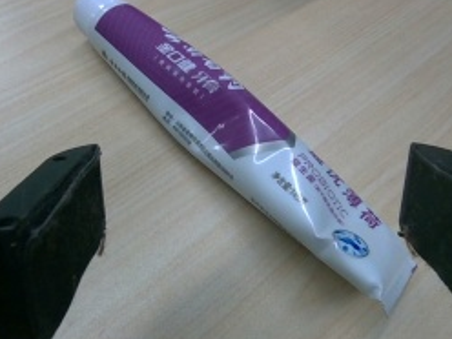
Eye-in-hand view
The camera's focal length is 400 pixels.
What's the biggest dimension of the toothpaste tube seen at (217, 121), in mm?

194 mm

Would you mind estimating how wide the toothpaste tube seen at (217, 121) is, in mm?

32 mm

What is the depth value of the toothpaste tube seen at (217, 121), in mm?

164 mm

